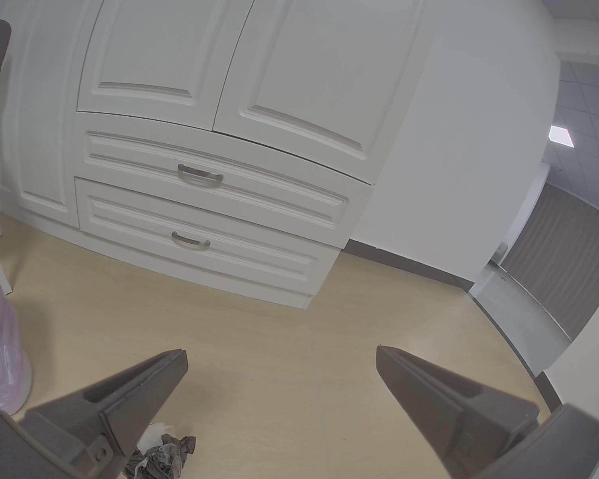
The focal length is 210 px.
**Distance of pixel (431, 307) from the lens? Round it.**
around 106 cm

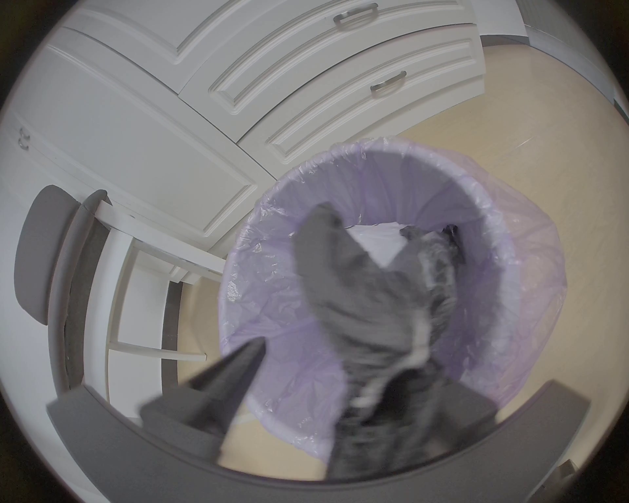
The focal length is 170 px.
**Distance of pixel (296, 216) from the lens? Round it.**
around 20 cm

